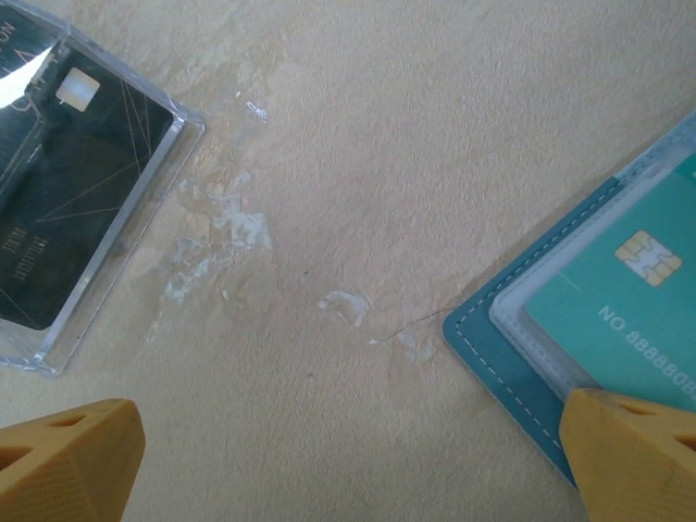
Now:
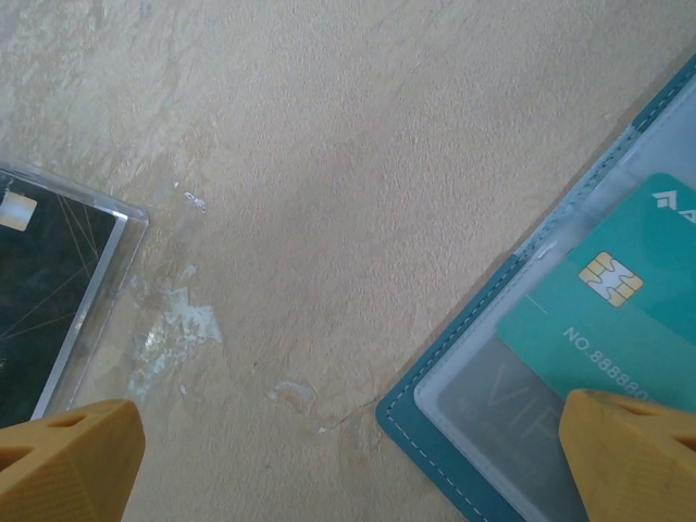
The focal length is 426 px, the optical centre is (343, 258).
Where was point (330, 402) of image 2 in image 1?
[384, 315]
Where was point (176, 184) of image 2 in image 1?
[238, 93]
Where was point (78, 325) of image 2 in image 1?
[120, 223]
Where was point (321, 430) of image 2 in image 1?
[372, 341]
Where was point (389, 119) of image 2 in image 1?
[472, 42]
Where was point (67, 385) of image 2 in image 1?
[101, 283]
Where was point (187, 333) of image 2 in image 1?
[235, 239]
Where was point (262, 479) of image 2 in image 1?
[302, 387]
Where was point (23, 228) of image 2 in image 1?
[82, 109]
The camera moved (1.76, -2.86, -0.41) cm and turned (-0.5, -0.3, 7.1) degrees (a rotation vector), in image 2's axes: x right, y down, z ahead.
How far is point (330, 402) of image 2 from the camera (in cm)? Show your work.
Same point in image 1: (384, 315)
Lens distortion: small
With the camera's turn undone = (384, 315) rotated by (0.5, 0.3, -7.1) degrees = (393, 306)
Parallax in y = 306 − 402 = -96 px
Pixels from centre = 306 − 258 = 48 px
Depth = (focal length × move down − pixels from centre × move ahead) / parallax = (426 × (-2.86) − 48 × (-0.41)) / (-96) = (-1218.36 − (-19.68)) / (-96) = -1198.68 / (-96) = 12.5 cm
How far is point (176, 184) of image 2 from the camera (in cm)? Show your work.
Same point in image 1: (238, 93)
Lens distortion: small
With the camera's turn undone = (238, 93) rotated by (0.5, 0.3, -7.1) degrees = (220, 103)
Parallax in y = 103 − 184 = -81 px
Pixels from centre = 103 − 258 = -155 px
Depth = (focal length × move down − pixels from centre × move ahead) / parallax = (426 × (-2.86) − (-155) × (-0.41)) / (-81) = (-1218.36 − 63.55) / (-81) = -1281.91 / (-81) = 15.8 cm
